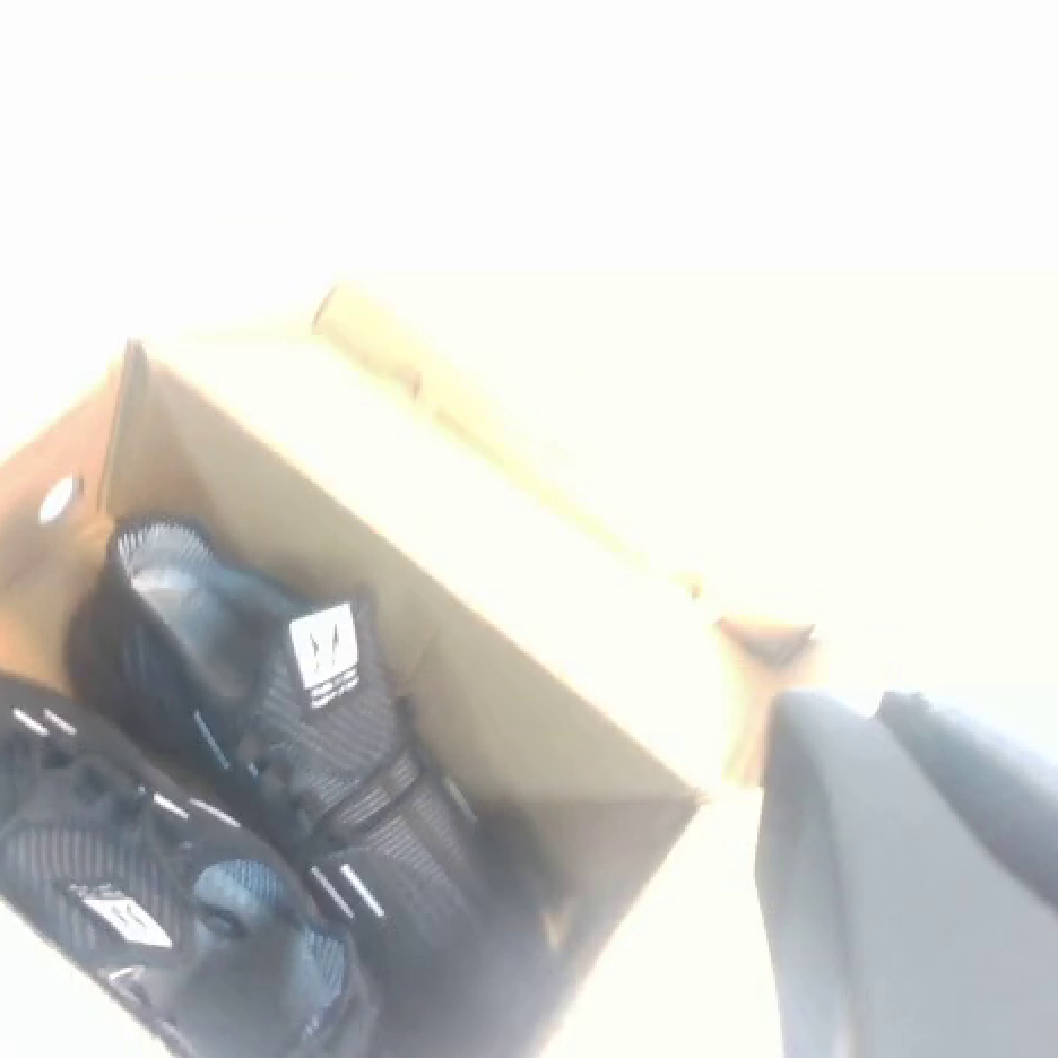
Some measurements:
**How far off is the outer sneaker at x=170, y=900 from whoever took this picture? Round it.**
approx. 0.51 m

**What's the range from the camera to the white logo tag at x=326, y=649? Round it.**
approx. 0.55 m

**What's the depth to the box at x=588, y=706? Round it.**
approx. 0.56 m

**i wonder if the white logo tag at x=326, y=649 is wider than 0.01 m
(Y/N)**
Y

